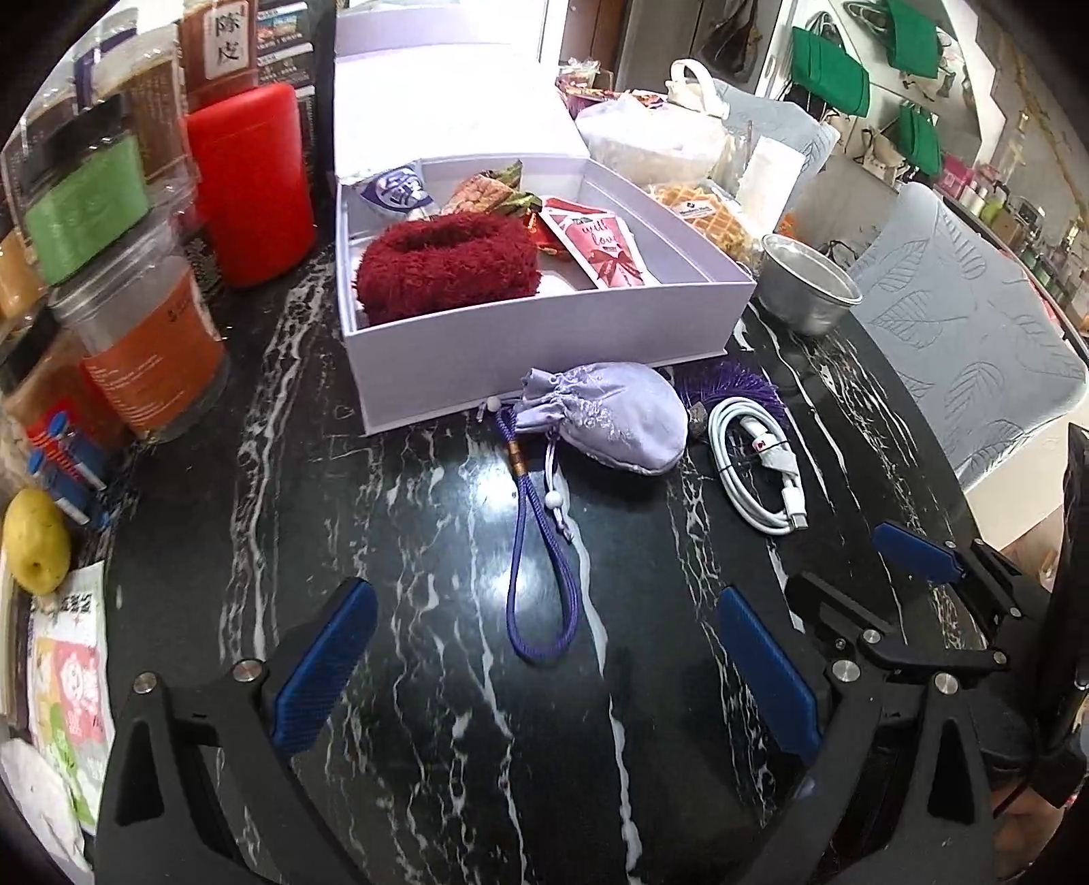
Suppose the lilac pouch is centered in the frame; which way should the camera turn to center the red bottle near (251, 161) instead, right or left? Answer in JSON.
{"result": "left"}
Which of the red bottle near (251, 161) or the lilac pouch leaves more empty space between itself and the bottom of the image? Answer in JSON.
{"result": "the red bottle"}
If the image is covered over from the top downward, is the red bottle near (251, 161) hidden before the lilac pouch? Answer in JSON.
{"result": "yes"}
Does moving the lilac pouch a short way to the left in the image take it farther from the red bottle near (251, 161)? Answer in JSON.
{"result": "no"}
